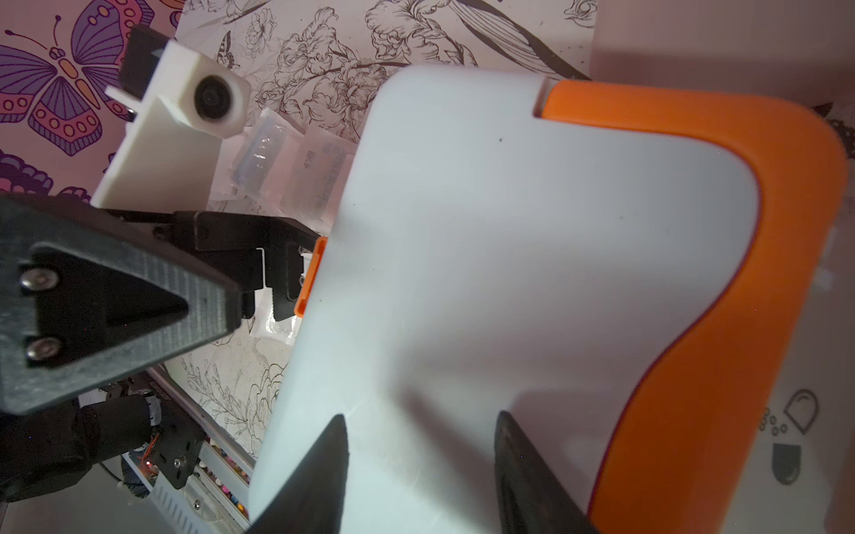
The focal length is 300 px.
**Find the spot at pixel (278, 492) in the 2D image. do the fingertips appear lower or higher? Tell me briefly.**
In the 2D image, the fingertips appear higher than the spot at pixel (278, 492).

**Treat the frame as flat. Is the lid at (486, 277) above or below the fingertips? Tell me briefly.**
The lid at (486, 277) appears above the fingertips in the frame.

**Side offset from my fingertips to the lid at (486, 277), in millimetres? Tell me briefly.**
22 mm right, approximately.

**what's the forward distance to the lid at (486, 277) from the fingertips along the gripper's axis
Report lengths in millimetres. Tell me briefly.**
Roughly 29 mm.

